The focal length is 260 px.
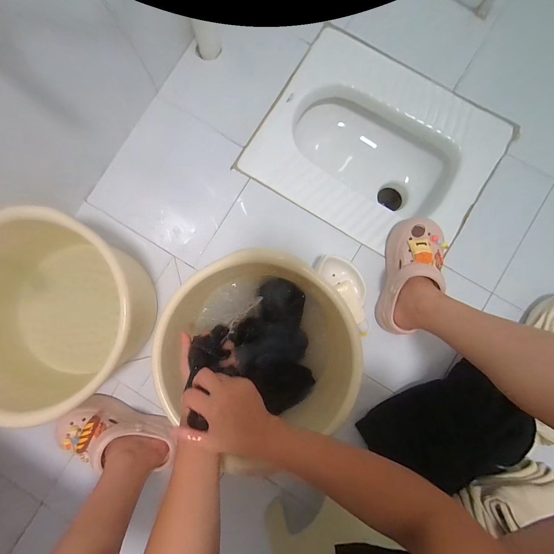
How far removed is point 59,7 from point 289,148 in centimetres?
44.5

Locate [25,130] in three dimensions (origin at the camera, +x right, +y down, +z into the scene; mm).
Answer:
(-440, -256, 457)

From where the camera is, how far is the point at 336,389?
44.9 cm

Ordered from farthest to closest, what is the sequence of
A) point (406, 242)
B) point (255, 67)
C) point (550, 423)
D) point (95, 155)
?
point (255, 67), point (95, 155), point (406, 242), point (550, 423)

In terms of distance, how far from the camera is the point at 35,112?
45.6 cm

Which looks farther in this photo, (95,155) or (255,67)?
(255,67)

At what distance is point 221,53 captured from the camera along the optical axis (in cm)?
64.4

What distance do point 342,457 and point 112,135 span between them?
2.487 feet

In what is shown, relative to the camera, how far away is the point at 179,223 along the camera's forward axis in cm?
63.1

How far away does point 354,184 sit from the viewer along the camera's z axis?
767 millimetres

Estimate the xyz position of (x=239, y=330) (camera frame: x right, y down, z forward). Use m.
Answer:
(-0.080, 0.113, 0.551)

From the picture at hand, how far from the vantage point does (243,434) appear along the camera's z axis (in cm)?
32.4

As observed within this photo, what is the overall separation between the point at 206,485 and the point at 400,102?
2.739 feet

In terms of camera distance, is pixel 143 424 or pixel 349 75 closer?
pixel 143 424

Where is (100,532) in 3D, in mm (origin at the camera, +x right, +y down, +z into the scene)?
(-244, 353, 361)

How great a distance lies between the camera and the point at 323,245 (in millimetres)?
616

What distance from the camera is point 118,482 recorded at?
42.7 cm

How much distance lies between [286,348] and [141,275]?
0.360 m

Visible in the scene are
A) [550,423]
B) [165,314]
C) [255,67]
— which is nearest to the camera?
[550,423]

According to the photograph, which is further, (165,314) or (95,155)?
(95,155)

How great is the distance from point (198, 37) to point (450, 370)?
0.930 meters

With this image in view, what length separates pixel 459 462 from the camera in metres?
0.524

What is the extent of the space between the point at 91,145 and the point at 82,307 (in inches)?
13.86
